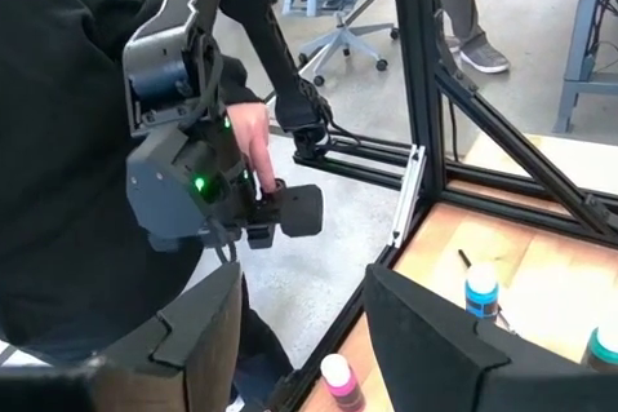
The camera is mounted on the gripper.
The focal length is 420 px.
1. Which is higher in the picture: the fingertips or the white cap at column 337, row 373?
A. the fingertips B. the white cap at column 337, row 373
A.
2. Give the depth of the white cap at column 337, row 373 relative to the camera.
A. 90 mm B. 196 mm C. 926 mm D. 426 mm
D.
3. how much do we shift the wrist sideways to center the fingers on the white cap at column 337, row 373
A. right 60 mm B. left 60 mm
A.
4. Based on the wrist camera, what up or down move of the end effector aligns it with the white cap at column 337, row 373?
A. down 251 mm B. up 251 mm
A.
